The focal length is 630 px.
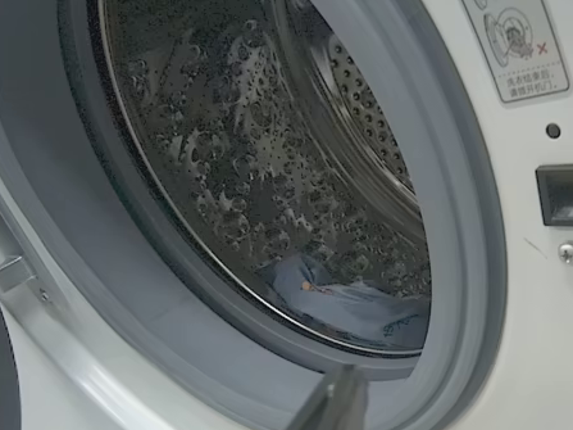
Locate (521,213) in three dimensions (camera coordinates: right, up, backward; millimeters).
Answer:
(81, 2, -215)

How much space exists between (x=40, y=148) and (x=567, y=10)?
0.346 m

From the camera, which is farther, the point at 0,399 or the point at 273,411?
the point at 0,399

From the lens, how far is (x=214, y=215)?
53.1cm

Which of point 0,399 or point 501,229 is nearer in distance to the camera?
point 501,229

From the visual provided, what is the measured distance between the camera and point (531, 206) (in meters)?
0.211

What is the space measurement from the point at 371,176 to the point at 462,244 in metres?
0.401

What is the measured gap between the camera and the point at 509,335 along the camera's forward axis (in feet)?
0.806

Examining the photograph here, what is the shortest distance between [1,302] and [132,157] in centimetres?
13.8

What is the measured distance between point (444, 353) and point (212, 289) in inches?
9.92

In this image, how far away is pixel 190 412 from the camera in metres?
0.480

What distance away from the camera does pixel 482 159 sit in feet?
0.712

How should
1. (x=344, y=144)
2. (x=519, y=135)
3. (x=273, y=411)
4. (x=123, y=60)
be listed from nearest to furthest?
(x=519, y=135)
(x=273, y=411)
(x=123, y=60)
(x=344, y=144)

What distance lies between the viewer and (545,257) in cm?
21.6

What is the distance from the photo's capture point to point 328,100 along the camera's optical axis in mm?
652

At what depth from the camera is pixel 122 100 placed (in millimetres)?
486

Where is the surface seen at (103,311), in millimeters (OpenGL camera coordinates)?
(-117, -65, -466)

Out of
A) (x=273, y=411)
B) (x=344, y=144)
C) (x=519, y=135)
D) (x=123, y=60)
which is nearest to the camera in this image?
(x=519, y=135)

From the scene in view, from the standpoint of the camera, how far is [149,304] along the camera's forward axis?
1.530 ft

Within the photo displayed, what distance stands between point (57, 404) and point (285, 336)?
8.65 inches

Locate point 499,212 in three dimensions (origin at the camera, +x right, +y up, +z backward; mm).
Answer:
(75, 2, -223)

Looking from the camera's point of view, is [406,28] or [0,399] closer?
[406,28]
